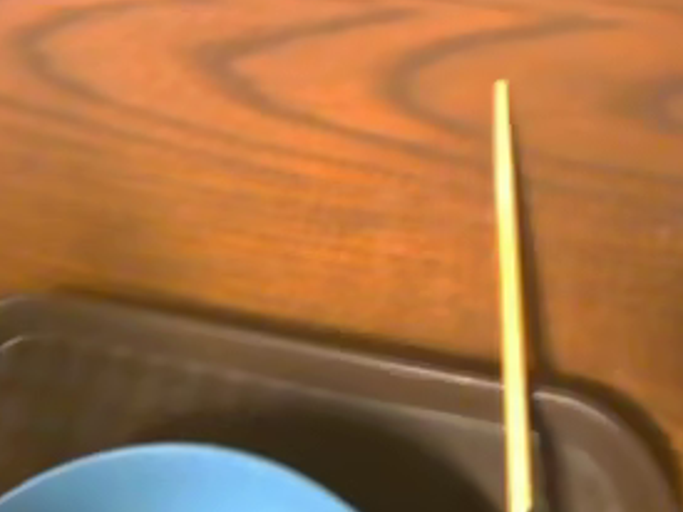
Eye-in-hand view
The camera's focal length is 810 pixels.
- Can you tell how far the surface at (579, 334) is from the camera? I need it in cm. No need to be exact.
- About 29cm from the camera.
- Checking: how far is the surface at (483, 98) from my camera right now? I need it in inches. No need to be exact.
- Approximately 14in.
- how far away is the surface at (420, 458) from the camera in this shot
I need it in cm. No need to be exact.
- That's 28cm.
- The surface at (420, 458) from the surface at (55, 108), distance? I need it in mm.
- roughly 257mm
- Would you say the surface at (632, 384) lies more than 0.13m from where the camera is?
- Yes
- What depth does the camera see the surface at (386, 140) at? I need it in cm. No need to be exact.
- 35cm from the camera.
